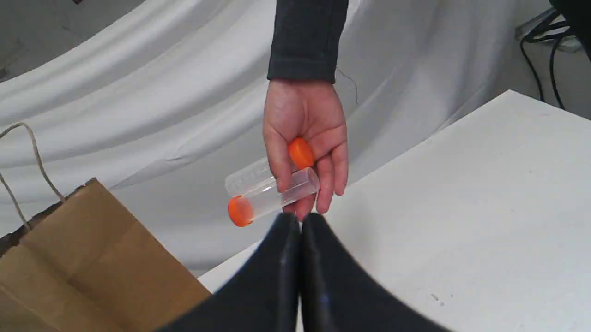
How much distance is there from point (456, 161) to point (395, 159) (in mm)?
121

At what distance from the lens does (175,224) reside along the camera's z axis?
970 mm

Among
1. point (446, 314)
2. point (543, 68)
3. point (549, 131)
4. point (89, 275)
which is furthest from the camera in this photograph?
point (543, 68)

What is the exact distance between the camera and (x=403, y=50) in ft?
3.12

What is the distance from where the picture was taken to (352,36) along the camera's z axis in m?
0.91

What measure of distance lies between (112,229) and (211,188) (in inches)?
28.40

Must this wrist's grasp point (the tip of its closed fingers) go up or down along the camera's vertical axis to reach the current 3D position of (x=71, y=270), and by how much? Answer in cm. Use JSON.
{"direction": "down", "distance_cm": 4.2}

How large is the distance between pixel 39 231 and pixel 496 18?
0.98 metres

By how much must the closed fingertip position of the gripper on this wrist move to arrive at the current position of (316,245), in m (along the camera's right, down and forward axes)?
(0.004, -0.006, -0.026)

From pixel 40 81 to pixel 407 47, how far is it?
0.77m

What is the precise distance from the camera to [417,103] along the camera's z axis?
0.99 metres

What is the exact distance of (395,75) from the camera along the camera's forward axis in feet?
3.17

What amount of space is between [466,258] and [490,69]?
2.277 ft

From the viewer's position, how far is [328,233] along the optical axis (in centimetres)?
10.2

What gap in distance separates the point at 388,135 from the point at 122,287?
0.84 meters

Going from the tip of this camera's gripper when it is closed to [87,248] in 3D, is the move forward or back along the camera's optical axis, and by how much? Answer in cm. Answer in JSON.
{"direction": "forward", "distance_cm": 11.6}

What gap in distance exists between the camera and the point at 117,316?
0.25 metres

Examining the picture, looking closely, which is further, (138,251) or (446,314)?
(446,314)

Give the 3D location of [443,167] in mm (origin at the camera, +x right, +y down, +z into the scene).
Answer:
(197, 34, 576)

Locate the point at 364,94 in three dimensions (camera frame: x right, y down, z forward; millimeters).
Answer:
(151, -111, 967)

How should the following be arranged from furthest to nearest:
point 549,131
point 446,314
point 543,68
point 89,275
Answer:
point 543,68
point 549,131
point 446,314
point 89,275

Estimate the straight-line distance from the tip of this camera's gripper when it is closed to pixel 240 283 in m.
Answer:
0.04

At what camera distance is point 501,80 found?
1.01 meters

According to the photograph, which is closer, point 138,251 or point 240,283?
point 240,283

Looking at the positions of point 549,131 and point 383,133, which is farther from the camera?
point 383,133

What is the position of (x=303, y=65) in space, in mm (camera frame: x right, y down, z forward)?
(4, -70, 382)

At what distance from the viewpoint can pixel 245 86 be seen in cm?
89.0
